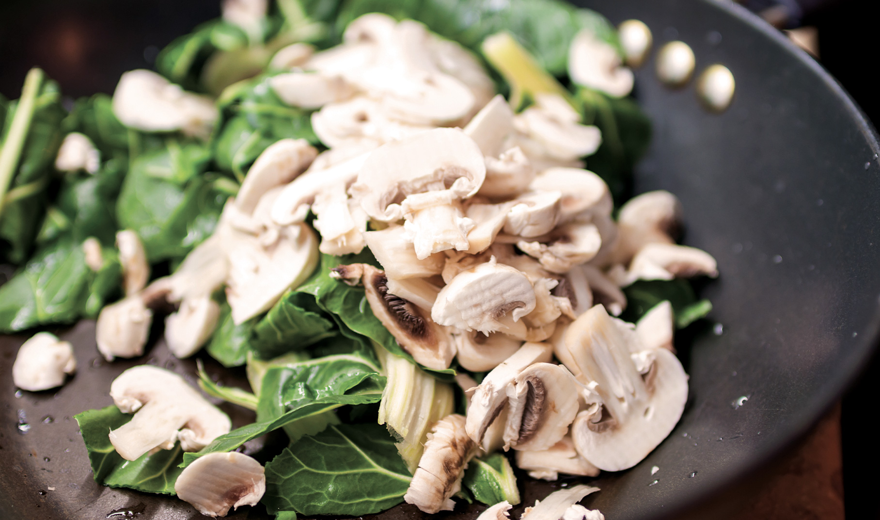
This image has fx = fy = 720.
The sliced mushroom at <620, 393> sits twenty-one centimetres from the camera.
Checking the spot at <386, 297> against the spot at <708, 169>, the one with less depth is the spot at <386, 297>.
Relative to the camera, the spot at <130, 191> sits at a depth of thirty centimetres.
